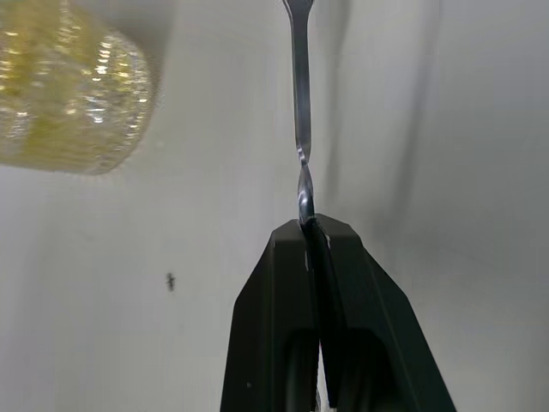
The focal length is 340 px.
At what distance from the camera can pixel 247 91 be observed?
131mm

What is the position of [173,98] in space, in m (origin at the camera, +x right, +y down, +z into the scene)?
(-0.044, -0.046, 0.146)

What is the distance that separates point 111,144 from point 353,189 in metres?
0.099

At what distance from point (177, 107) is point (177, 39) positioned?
0.101ft

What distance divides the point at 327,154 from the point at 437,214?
0.041 metres

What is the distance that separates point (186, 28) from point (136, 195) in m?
0.076

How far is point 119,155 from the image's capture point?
146mm

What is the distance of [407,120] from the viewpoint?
4.42 inches

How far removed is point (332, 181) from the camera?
0.389ft

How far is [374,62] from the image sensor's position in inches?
4.59

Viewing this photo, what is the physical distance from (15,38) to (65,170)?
5.6 cm

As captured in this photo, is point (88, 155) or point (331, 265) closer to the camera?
point (331, 265)

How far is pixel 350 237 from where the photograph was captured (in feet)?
0.263

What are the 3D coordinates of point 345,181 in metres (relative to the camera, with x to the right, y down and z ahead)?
(0.025, -0.008, 0.117)

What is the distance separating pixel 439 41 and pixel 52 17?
0.129m

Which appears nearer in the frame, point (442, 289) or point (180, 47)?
point (442, 289)

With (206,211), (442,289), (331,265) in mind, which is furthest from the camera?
(206,211)

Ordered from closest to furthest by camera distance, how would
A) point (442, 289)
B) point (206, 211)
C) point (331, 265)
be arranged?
point (331, 265) < point (442, 289) < point (206, 211)

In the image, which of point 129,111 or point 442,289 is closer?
point 442,289

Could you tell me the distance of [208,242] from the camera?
0.134 meters

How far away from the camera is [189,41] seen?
0.144 m

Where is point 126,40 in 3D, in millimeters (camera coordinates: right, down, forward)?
(-62, -68, 139)

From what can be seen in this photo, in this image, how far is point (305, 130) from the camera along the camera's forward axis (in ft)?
0.392
